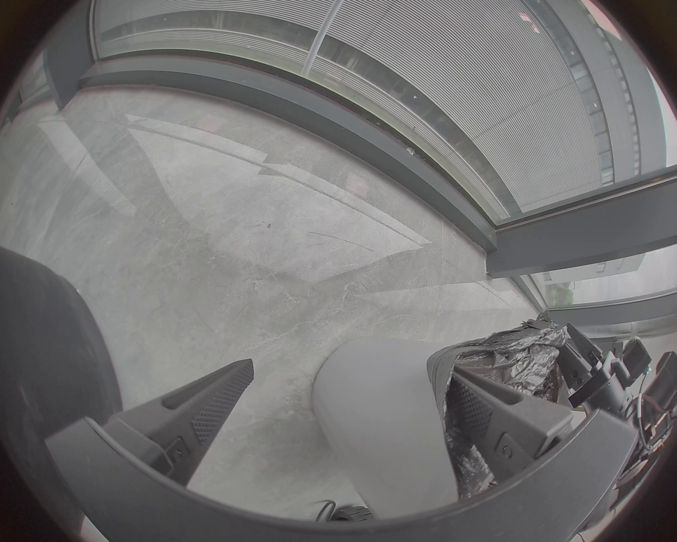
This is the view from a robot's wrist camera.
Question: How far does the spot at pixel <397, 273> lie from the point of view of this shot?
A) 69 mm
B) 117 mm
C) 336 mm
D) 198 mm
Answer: C

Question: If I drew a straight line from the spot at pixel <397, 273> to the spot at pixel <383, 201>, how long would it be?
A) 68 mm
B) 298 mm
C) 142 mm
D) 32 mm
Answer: C

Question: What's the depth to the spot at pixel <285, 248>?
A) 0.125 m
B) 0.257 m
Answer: B

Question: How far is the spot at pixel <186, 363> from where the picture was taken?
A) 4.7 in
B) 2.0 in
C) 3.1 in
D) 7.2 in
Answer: D

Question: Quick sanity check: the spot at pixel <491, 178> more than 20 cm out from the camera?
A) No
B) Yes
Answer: B

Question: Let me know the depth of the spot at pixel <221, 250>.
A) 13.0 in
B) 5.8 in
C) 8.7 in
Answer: C

